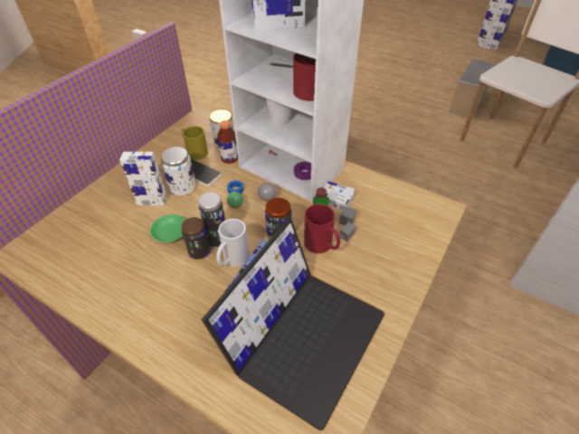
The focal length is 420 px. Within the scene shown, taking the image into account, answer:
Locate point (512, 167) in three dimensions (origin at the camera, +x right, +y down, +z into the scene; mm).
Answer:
(1397, -309, 2628)

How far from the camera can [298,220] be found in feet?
3.94

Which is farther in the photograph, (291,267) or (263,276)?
(291,267)

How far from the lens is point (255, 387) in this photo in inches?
34.06

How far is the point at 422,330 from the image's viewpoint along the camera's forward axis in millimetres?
1869

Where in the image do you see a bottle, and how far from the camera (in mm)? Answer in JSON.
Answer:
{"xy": [227, 143], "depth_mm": 1315}

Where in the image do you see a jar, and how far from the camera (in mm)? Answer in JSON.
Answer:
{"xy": [276, 214], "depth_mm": 1058}

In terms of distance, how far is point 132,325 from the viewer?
976 mm

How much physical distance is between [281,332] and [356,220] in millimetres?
413

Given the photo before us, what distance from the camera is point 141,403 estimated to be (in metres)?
1.66

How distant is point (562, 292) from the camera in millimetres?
1883

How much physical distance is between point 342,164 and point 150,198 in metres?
0.59

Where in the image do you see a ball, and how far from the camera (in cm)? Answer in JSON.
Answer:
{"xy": [267, 192], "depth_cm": 121.3}

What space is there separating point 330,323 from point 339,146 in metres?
0.54

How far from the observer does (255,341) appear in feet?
2.98

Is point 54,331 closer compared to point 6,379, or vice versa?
point 54,331

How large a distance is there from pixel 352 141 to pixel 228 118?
1602mm

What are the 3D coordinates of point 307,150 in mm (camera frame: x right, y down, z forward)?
(49, -186, 1172)

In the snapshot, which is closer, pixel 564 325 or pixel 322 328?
pixel 322 328

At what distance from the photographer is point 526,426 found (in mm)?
1594
